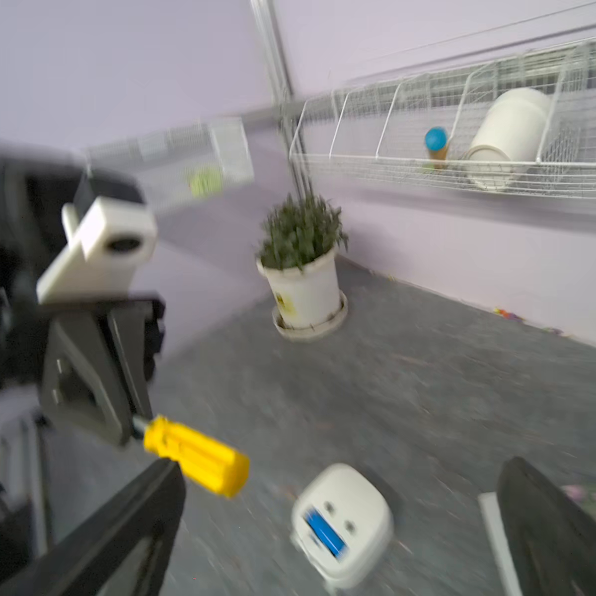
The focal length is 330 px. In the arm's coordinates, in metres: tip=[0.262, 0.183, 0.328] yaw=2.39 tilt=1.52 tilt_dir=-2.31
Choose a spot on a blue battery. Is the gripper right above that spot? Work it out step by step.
Blue battery: at (326, 535)
Spot straight below the gripper: below the image
Gap right in the image: about -0.064 m
Gap up in the image: about 0.128 m
Image right, in the arm's axes = (cos(yaw), sin(yaw)) = (cos(2.39), sin(2.39)) = (-0.731, 0.683)
Image up, in the arm's axes = (-sin(yaw), cos(yaw)) = (-0.683, -0.731)
Move = gap right * image right + gap up * image up = -0.064 * (-0.731, 0.683) + 0.128 * (-0.683, -0.731) = (-0.041, -0.137) m
New position = tip + move = (0.262, 0.183) + (-0.041, -0.137) = (0.221, 0.046) m
Length of the move = sqrt((-0.041)^2 + (-0.137)^2) = 0.143 m
Lined up (within 0.02 m)? 0.143 >= 0.02, so no
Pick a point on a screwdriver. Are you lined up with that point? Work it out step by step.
Screwdriver: at (213, 464)
Spot straight below the gripper: below the image
Gap right in the image: about -0.058 m
Gap up in the image: about 0.030 m
Image right, in the arm's axes = (cos(yaw), sin(yaw)) = (cos(2.39), sin(2.39)) = (-0.731, 0.683)
Image up, in the arm's axes = (-sin(yaw), cos(yaw)) = (-0.683, -0.731)
Move = gap right * image right + gap up * image up = -0.058 * (-0.731, 0.683) + 0.030 * (-0.683, -0.731) = (0.022, -0.062) m
New position = tip + move = (0.262, 0.183) + (0.022, -0.062) = (0.284, 0.121) m
Length of the move = sqrt(0.022^2 + (-0.062)^2) = 0.066 m
Lined up (within 0.02 m)? 0.066 >= 0.02, so no
